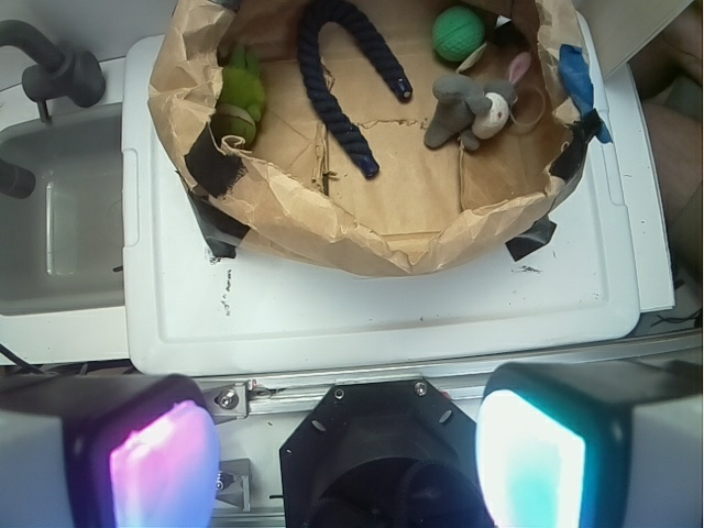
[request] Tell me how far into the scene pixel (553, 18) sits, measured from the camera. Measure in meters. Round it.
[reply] 0.19 meters
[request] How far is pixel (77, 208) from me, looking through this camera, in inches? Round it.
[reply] 16 inches
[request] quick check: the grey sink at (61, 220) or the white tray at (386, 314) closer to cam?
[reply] the white tray
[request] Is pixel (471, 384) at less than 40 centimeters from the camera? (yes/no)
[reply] yes
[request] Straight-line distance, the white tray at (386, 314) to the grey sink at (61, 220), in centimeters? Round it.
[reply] 38 centimeters
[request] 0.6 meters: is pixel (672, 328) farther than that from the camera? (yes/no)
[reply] no
